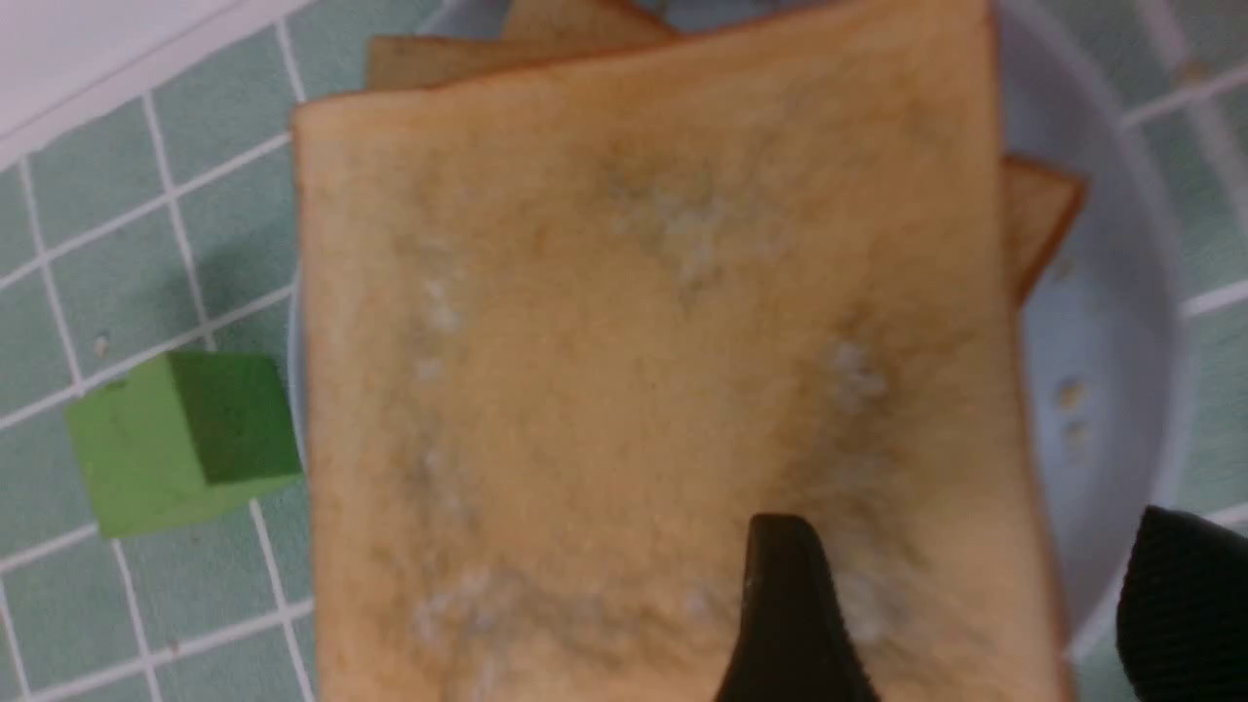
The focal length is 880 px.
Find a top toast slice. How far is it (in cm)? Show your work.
Position in the image: (633, 342)
Edge pixels: (306, 351), (1021, 351)
Apparent size = 1021 − 306 = 715 px
Real size ≈ 12.4 cm
Depth = focal length × real size / apparent size = 880 × 12.4 / 715 = 15.3 cm
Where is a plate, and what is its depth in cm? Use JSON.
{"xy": [1103, 322], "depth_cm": 18.3}
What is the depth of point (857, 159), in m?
0.146
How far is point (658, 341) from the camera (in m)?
0.152
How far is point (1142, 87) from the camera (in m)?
0.185
